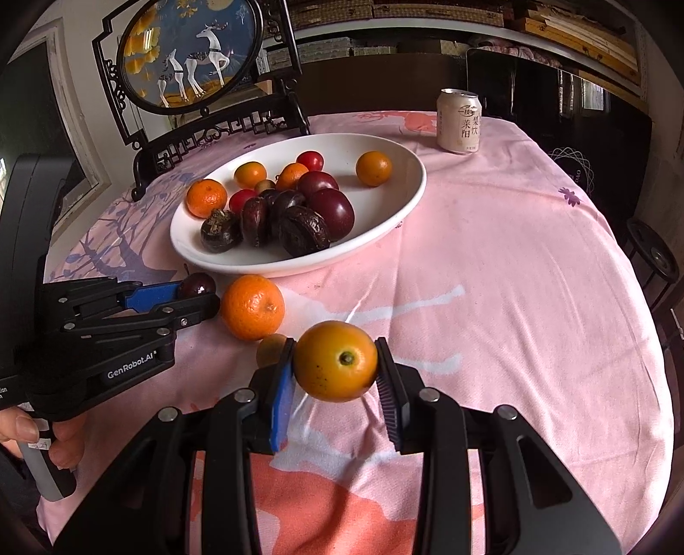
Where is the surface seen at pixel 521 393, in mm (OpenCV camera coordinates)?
(100, 64, 112)

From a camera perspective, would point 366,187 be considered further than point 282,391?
Yes

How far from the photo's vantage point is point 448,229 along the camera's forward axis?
208 millimetres

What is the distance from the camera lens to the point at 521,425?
2.25 inches

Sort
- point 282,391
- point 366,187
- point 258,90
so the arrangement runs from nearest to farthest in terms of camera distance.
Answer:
point 282,391, point 366,187, point 258,90

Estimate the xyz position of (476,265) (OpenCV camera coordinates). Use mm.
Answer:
(99, -9, 178)

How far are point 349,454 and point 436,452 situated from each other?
0.245ft

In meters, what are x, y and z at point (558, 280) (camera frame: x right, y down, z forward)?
(0.166, 0.002, 0.154)

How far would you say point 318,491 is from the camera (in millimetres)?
98

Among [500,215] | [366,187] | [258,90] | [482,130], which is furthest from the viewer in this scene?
[258,90]

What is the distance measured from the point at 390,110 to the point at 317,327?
1.104 metres

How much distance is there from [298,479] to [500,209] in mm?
266

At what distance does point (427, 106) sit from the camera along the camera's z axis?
34.10 inches

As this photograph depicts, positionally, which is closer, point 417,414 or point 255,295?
point 417,414

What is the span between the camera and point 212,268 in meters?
0.164

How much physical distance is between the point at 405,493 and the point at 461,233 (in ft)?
0.626

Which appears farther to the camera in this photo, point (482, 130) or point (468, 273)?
point (482, 130)

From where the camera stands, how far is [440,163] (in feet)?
0.957

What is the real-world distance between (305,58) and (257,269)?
4.012ft

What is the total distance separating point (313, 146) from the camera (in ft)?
1.057

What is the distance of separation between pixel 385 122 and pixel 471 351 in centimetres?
46.1

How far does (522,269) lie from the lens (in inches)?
6.62

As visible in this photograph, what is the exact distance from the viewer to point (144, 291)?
149 mm
